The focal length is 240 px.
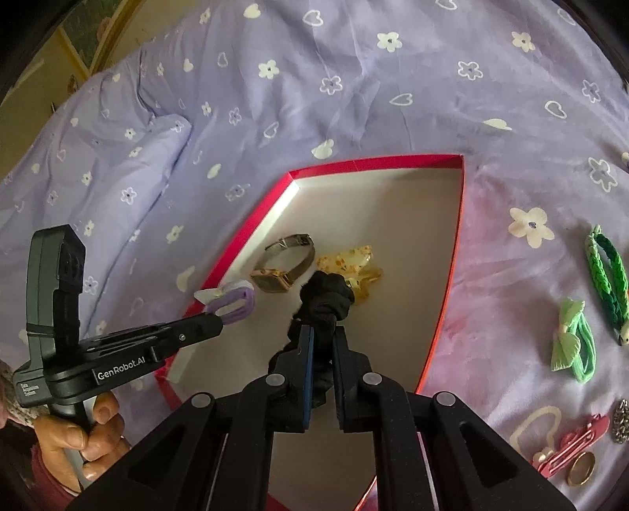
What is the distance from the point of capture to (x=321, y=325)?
0.390 feet

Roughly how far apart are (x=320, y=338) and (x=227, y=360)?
0.12 m

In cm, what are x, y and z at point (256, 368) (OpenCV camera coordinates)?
(-4.9, 7.7, 17.4)

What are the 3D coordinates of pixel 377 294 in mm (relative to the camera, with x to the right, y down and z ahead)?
(40, 17, 165)

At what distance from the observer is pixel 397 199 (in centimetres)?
20.7

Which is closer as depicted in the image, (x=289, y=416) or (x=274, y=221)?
(x=289, y=416)

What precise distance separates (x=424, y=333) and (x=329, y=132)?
0.32 metres

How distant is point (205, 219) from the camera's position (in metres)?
0.34

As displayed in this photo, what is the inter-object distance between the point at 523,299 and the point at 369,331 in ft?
0.35

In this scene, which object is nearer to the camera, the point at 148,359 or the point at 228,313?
the point at 148,359

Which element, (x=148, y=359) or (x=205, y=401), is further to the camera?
(x=148, y=359)

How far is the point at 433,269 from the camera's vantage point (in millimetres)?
154

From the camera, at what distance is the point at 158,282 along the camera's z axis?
31.2 centimetres

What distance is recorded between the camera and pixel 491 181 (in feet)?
0.55

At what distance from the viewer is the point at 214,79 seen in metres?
0.40

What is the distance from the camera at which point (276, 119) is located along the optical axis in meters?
0.39

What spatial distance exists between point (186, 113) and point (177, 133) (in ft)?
0.24

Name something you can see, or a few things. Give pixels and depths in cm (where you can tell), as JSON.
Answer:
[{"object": "light green hair tie", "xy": [574, 350]}, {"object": "pink clip", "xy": [570, 444]}, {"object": "green braided bracelet", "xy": [606, 271]}, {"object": "gold ring", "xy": [581, 464]}, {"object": "purple hair tie", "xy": [232, 301]}, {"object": "black scrunchie", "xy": [324, 299], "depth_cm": 13.0}]
